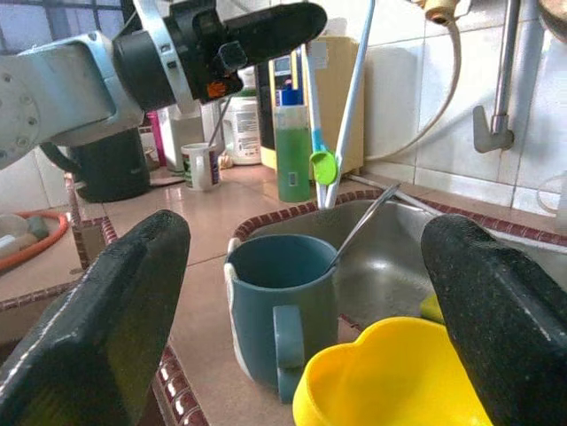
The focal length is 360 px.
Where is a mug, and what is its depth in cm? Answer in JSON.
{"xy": [280, 274], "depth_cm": 29.7}
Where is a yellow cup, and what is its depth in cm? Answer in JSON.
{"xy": [400, 376], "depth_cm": 19.9}
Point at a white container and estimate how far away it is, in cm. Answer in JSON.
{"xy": [241, 124], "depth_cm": 95.1}
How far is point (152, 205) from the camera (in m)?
0.702
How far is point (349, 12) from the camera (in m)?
0.776
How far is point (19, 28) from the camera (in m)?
1.023
